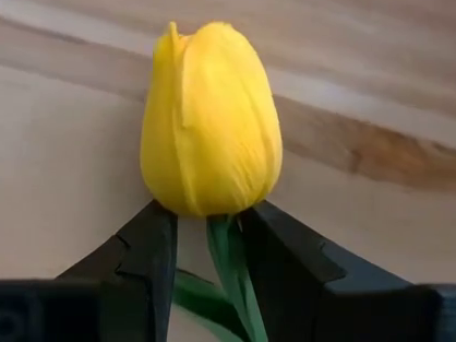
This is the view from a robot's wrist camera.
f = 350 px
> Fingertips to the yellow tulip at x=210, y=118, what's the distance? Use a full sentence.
Measured at the fingertips, my distance to the yellow tulip at x=210, y=118 is 1.5 inches.
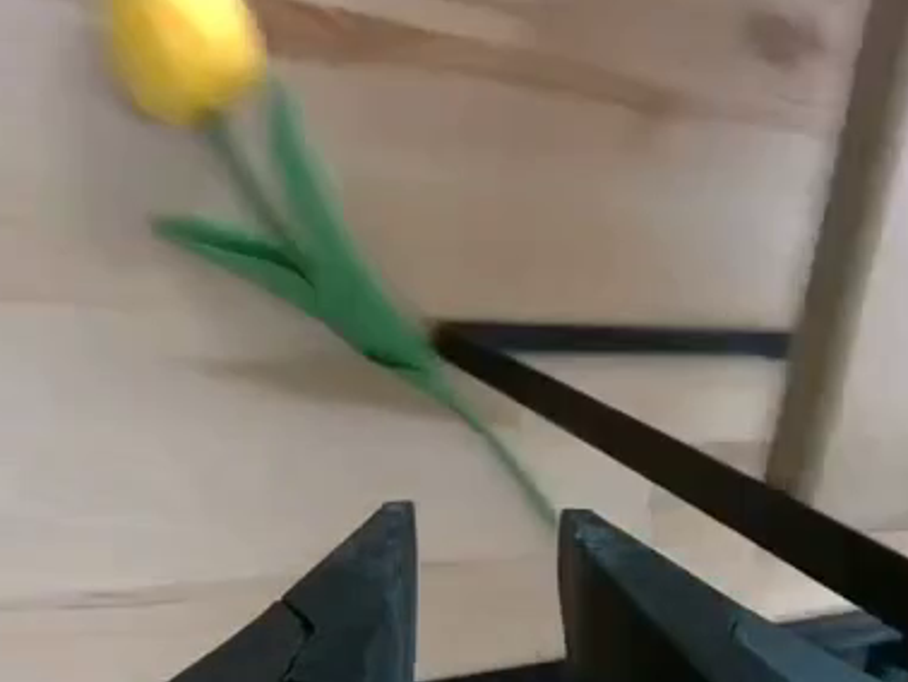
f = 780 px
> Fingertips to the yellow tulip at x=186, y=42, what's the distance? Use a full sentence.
Measured at the fingertips, my distance to the yellow tulip at x=186, y=42 is 5.6 inches.
